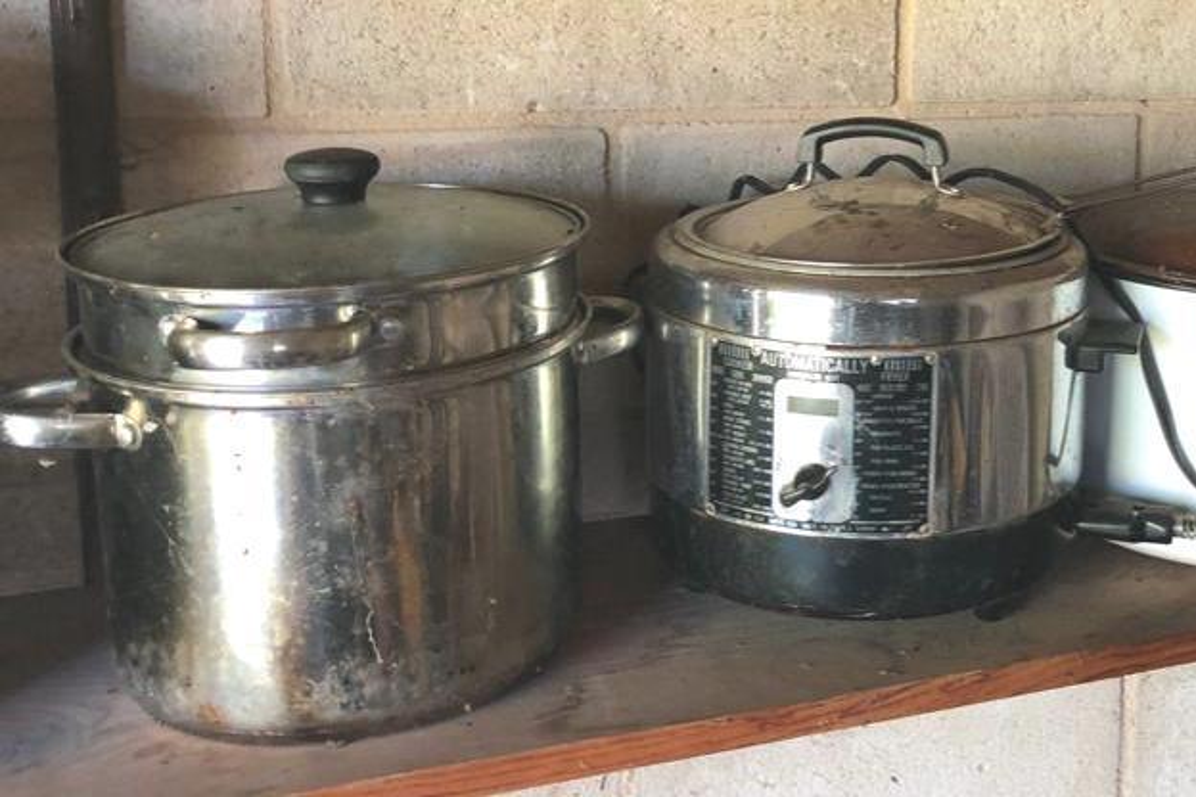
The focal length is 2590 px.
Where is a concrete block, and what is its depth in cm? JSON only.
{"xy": [773, 158], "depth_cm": 183.6}
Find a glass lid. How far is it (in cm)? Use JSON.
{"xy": [328, 234], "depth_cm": 148.4}
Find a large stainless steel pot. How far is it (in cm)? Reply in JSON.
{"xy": [863, 387], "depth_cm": 157.9}
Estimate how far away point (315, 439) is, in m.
1.443
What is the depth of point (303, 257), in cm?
145.6
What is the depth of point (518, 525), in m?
1.537
